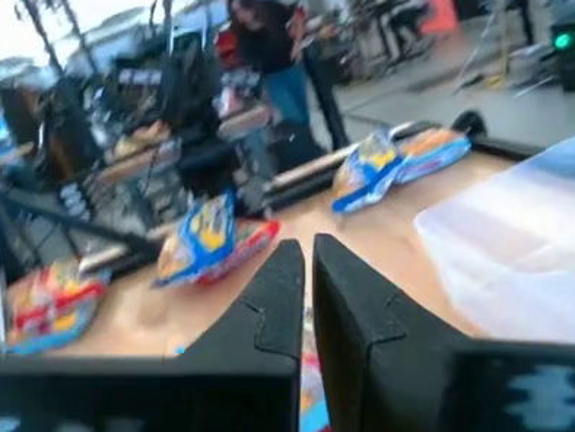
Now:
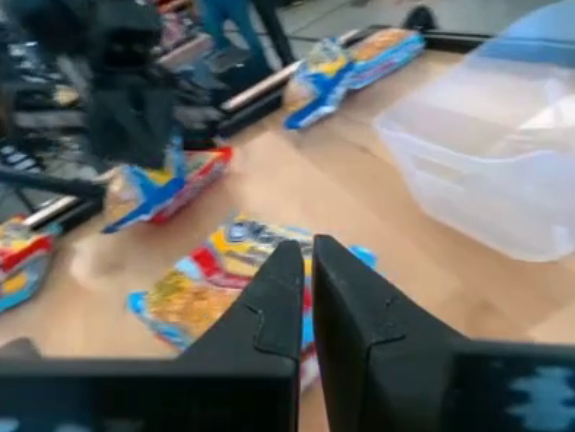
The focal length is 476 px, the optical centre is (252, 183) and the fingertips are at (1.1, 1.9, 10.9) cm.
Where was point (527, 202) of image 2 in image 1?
[553, 314]
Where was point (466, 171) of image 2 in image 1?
[495, 277]
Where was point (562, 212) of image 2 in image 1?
out of view
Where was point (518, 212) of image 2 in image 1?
[543, 322]
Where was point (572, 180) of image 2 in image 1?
out of view
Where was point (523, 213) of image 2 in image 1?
[548, 324]
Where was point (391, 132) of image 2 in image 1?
[429, 230]
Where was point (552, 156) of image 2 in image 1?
out of view
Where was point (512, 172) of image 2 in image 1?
[539, 285]
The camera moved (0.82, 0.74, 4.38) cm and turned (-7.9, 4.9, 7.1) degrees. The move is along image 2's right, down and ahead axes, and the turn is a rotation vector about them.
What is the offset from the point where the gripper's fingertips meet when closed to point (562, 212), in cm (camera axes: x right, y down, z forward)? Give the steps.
Same point in image 1: out of view, so can't triangulate
Depth ≈ 27.0 cm
Right of the camera ≈ 17.8 cm
Down from the camera ≈ 1.7 cm
From the fingertips = (right, down, depth) - fingertips = (17.8, 1.7, 27.0) - (1.1, 1.9, 10.9) = (16.7, -0.2, 16.1) cm
Between the fingers? no
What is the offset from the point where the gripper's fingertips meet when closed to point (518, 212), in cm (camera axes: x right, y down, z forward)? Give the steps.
Same point in image 1: (543, 322)
Lens distortion: small
Corrected for the turn = (543, 322) rotated by (7.9, -4.9, -7.1) degrees = (493, 217)
Disparity in x = 493 - 518 = -25 px
Pixels from centre = 493 - 252 = 241 px
Depth = (focal length · move right - pixels from centre · move ahead) / disparity = (476 · 0.82 - 241 · 4.38) / (-25) = (390.32 - 1055.58) / (-25) = -665.26 / (-25) = 26.6 cm
Right of the camera = (x - centre x) · depth / focal length = (518 - 252) · 26.6 / 476 = 14.9 cm
Down from the camera = (y - centre y) · depth / focal length = (212 - 183) · 26.6 / 476 = 1.6 cm
From the fingertips = (right, down, depth) - fingertips = (14.9, 1.6, 26.6) - (1.1, 1.9, 10.9) = (13.8, -0.3, 15.7) cm
Between the fingers? no
